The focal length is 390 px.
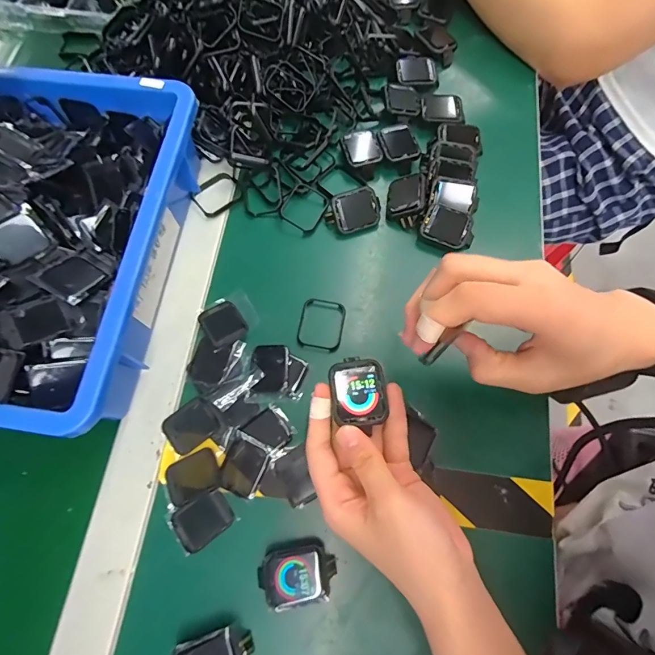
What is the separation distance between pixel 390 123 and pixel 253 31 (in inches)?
6.32

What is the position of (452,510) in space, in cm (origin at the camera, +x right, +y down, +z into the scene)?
(9.4, 13.8, 29.7)

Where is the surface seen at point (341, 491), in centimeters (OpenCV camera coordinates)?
(0.9, 10.1, 24.2)

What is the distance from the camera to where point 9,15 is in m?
0.460

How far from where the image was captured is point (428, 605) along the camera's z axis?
211 mm

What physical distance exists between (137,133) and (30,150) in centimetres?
9.1

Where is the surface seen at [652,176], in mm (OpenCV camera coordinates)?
(479, -223, 581)

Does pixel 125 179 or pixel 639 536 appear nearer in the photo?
pixel 639 536

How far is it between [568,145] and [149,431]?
2.245 ft

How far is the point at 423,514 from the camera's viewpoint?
0.221 metres

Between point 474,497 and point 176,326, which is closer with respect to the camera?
point 474,497

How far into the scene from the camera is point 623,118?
0.577 m

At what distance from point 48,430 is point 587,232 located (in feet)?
2.551

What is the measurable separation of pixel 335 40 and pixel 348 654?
760 mm

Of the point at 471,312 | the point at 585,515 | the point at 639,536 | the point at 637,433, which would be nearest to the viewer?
the point at 471,312

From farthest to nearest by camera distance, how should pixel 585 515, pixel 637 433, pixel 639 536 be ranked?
pixel 637 433 > pixel 585 515 > pixel 639 536

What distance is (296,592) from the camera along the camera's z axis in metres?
0.262

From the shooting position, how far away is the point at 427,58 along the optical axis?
42.5 cm

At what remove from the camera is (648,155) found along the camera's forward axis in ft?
1.886

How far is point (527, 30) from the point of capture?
0.424 m

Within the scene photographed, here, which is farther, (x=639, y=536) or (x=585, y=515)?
(x=585, y=515)

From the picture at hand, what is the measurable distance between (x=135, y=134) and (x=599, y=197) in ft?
2.109

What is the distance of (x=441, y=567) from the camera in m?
0.210
